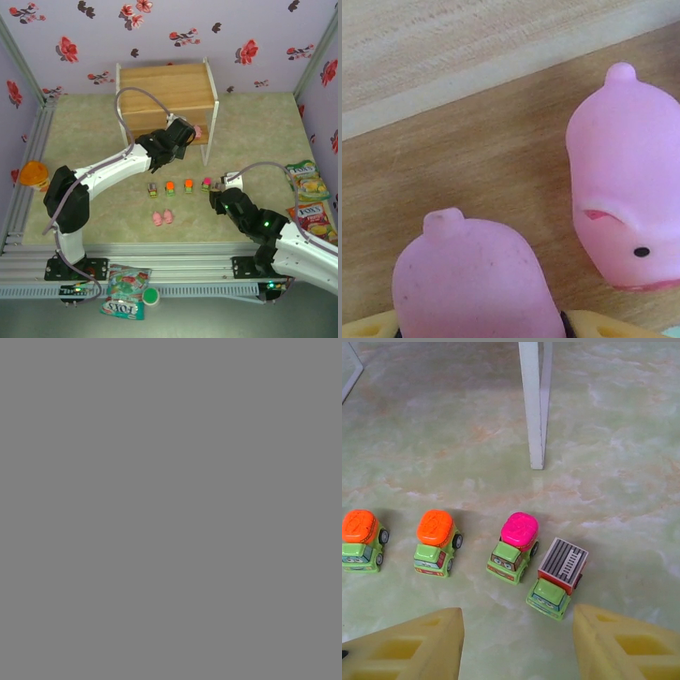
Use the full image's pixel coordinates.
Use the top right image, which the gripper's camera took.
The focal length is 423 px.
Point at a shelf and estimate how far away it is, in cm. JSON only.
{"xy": [356, 75], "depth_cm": 13.4}
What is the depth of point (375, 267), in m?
0.111
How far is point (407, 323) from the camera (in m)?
0.077
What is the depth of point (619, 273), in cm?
9.0
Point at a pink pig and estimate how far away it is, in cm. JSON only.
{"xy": [475, 305], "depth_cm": 7.4}
